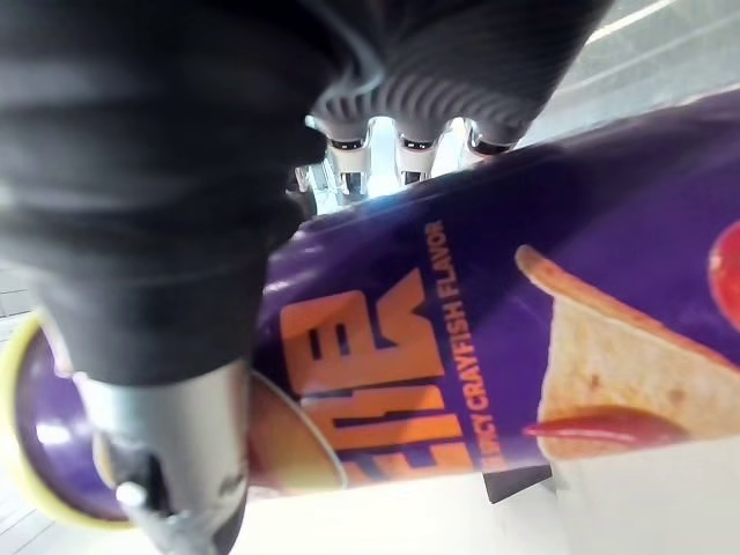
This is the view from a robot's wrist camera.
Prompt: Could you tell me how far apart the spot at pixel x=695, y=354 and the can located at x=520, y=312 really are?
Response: 3.5 cm.

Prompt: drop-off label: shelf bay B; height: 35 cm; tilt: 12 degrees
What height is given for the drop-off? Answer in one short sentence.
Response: The drop-off height is 35 cm.

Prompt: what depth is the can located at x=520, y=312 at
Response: 7.8 cm.

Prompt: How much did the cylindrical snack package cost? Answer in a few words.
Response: Can't tell from the photo.

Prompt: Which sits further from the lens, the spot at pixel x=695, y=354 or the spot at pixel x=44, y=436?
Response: The spot at pixel x=44, y=436.

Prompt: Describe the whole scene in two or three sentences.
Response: A purple cylindrical snack package with orange lettering and a picture of a triangular chip lies across the view, very close to the camera. Black and silver robotic fingers are in front of it and along the top. The background is bright and mostly white or pale grey.

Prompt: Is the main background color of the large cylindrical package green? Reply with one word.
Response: No

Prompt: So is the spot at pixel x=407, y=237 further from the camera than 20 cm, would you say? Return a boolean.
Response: False

